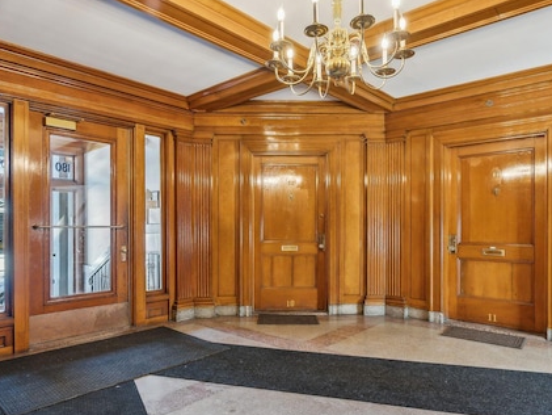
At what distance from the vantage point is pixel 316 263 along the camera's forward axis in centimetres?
523

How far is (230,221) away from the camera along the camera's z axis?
517 cm

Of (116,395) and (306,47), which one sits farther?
(306,47)

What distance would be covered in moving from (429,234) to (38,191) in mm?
4387

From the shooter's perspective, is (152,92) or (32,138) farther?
(152,92)

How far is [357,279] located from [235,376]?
2541 mm

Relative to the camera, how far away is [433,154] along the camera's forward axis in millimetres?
4902

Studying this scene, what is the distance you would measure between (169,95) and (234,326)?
288 cm

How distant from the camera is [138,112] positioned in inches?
182

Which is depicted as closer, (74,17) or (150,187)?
(74,17)

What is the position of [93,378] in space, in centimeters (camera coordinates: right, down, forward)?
(-144, 135, 301)

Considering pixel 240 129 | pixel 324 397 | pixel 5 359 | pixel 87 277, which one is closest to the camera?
pixel 324 397

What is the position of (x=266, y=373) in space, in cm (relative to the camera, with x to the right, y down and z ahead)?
(-8, 136, 313)

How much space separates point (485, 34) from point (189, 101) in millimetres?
3286

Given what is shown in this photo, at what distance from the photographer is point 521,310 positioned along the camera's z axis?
4.35 meters

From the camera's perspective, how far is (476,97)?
4570mm

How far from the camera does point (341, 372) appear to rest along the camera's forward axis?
10.3 feet

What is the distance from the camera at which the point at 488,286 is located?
458cm

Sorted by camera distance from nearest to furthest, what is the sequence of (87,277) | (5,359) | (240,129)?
(5,359)
(87,277)
(240,129)

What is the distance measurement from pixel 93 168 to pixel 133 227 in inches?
30.5

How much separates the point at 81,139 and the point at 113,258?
133 cm

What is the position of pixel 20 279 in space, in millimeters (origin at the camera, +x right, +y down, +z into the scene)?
(-2409, 680, 3645)

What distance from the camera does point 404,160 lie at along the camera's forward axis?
5133 mm
